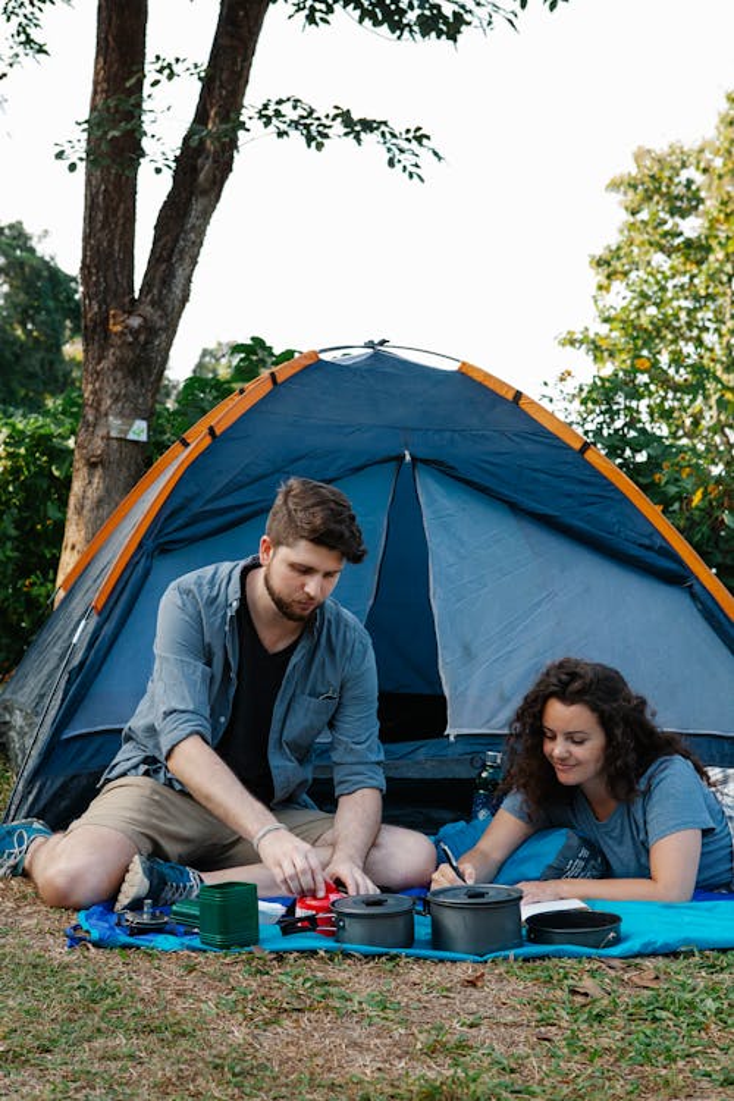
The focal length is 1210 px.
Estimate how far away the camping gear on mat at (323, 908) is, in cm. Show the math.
Edges: (327, 880), (327, 936)
Actual size ≈ 11.9 cm
Apparent size = 936 − 880 = 56 px
Distance from the camera = focal length × actual size / apparent size = 1210 × 11.9 / 56 = 257.1 cm
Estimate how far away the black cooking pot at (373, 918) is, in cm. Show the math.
Edges: (334, 921), (414, 921)
Actual size ≈ 16.3 cm
Apparent size = 414 − 334 = 80 px
Distance from the camera = focal length × actual size / apparent size = 1210 × 16.3 / 80 = 246.5 cm
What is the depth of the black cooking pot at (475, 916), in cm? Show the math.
Edges: (430, 919), (521, 919)
Actual size ≈ 18.7 cm
Apparent size = 521 − 430 = 91 px
Distance from the camera = focal length × actual size / apparent size = 1210 × 18.7 / 91 = 248.6 cm
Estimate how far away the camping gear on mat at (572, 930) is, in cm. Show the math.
Edges: (525, 926), (621, 930)
Actual size ≈ 20.2 cm
Apparent size = √((621 − 525)² + (930 − 926)²) = 96 px
Distance from the camera = focal length × actual size / apparent size = 1210 × 20.2 / 96 = 254.6 cm
